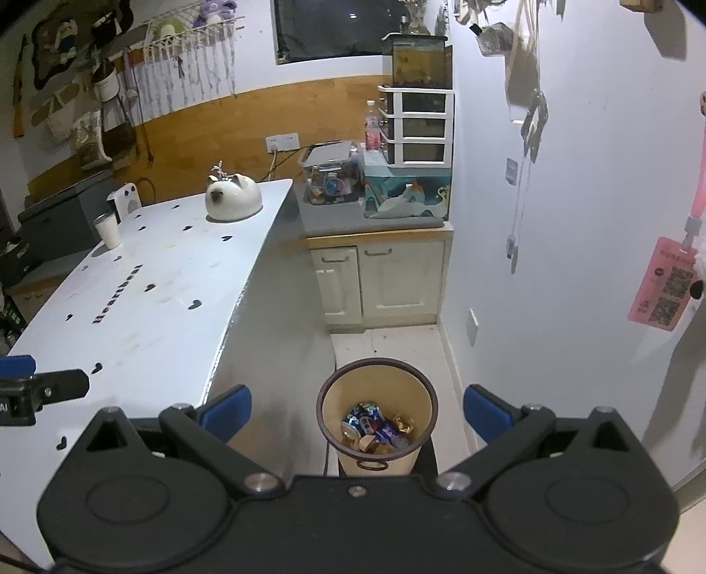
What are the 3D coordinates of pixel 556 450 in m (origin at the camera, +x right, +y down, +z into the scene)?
(0.054, 0.040, 0.073)

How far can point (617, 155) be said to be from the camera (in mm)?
300

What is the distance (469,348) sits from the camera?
1.081 m

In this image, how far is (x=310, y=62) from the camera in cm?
125.3

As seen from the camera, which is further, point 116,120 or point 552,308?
point 116,120

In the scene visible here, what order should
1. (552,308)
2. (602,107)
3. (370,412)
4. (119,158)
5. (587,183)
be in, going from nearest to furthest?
(602,107), (587,183), (552,308), (370,412), (119,158)

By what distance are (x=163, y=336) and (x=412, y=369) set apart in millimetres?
504

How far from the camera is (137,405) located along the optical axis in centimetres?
37.4

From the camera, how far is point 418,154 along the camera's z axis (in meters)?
1.054

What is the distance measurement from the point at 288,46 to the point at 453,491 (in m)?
1.792

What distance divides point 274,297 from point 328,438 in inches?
13.21

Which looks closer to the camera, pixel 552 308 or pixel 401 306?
pixel 552 308

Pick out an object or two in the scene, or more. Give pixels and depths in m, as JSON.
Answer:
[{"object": "white cup", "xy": [108, 232], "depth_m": 0.771}, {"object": "white cat-shaped teapot", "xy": [234, 198], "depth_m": 0.782}]

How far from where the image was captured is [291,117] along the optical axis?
141.9 cm

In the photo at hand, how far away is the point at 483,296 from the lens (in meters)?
0.922

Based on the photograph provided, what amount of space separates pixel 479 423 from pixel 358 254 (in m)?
1.175

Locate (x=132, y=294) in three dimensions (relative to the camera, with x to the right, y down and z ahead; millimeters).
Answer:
(-501, -26, 595)

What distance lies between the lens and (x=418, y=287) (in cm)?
138.9
